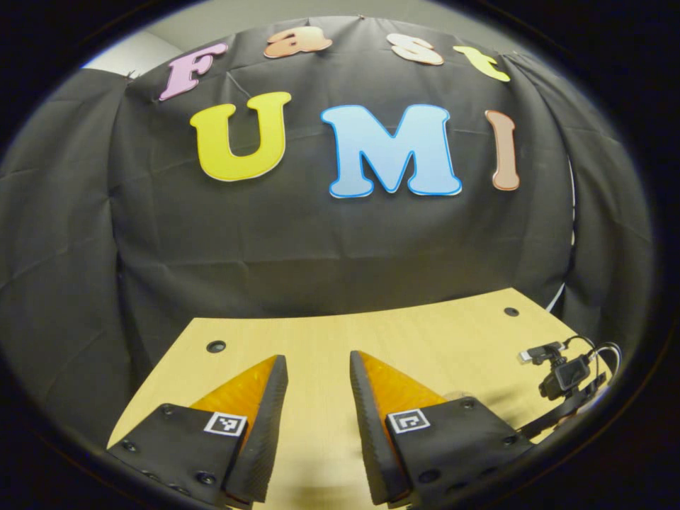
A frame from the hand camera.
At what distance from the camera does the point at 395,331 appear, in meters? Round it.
0.61 m
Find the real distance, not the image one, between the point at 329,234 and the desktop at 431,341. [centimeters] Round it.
46 cm
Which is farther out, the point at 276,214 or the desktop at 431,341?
the point at 276,214
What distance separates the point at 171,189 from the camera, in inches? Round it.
23 in
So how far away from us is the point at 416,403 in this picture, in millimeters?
75 mm
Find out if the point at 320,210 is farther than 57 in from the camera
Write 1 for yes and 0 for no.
0
